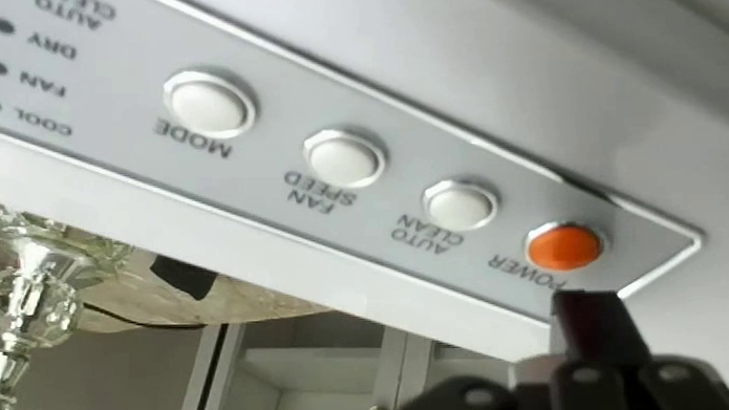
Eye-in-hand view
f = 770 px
Which of the spot at (614, 389) or the panel at (406, 173) is the shorter distance from the camera? spot at (614, 389)
Could you estimate how far the spot at (13, 175) is from the camera (cm)? Just the number. 16.5
How much is the distance from the panel at (406, 173) to the spot at (552, 287) (cm)? Just the number. 5.2
What's the distance to the spot at (552, 287) from the camera position (cm)? Just the number. 17.9
What's the as-the-crow-flies distance from the spot at (691, 153) to the spot at (614, 389) (cm)? Just the number. 5.1
What's the straight distance from the spot at (431, 5) over to the spot at (252, 374) (cm)? Just the number. 179.4
If I'm looking through this camera, how far away is the spot at (691, 153) (cm)? Just the number. 14.1
Compute the depth of the spot at (252, 374) in camera coordinates. In cm, please. Just the number. 184.1
